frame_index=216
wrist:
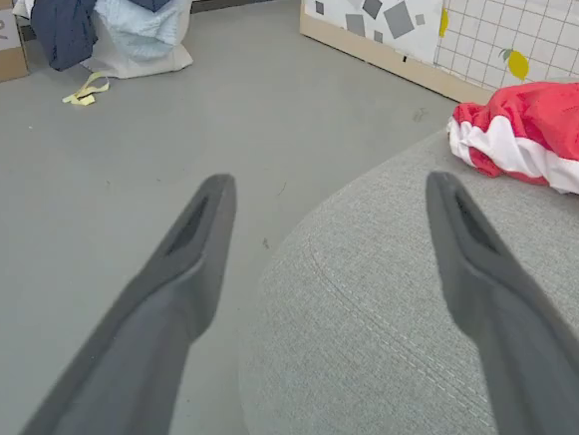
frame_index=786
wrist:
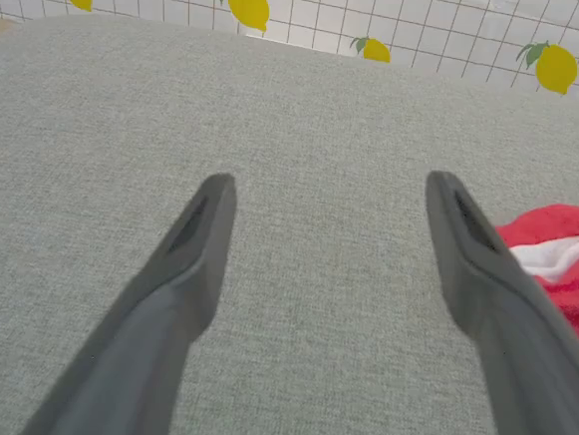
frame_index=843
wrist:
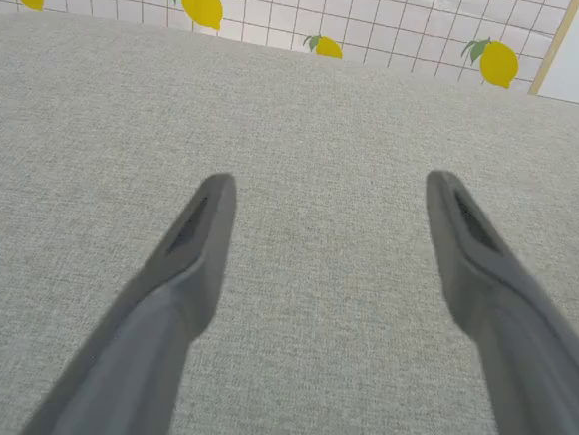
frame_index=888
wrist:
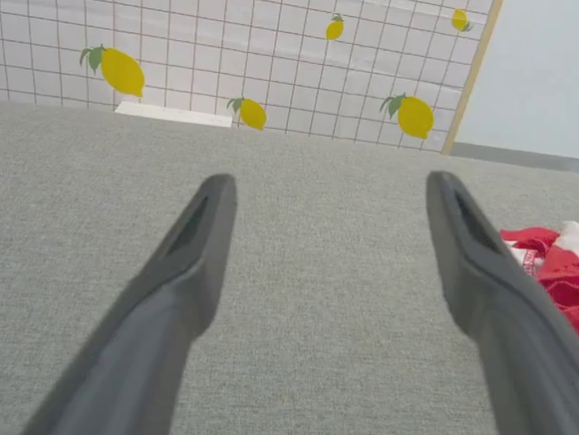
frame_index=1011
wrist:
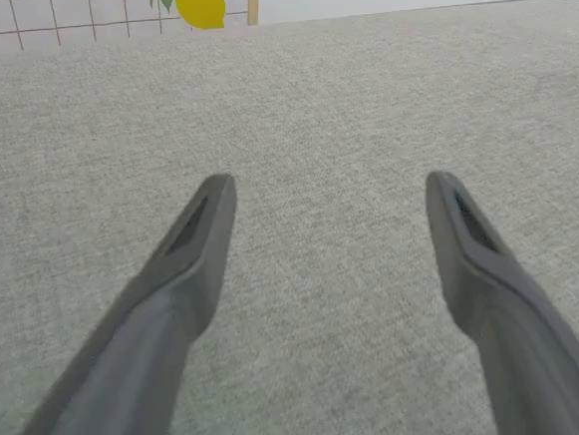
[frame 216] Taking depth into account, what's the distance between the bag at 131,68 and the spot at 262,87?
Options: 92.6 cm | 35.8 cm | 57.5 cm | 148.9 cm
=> 35.8 cm
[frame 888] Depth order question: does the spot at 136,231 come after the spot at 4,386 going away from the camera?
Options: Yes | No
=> Yes
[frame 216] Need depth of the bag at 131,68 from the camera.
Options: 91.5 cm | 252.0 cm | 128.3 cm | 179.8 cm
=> 128.3 cm
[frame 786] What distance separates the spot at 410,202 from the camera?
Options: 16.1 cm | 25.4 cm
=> 25.4 cm
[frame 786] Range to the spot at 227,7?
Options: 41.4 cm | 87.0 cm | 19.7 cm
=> 87.0 cm
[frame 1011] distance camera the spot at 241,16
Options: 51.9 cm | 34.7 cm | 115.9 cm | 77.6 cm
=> 77.6 cm
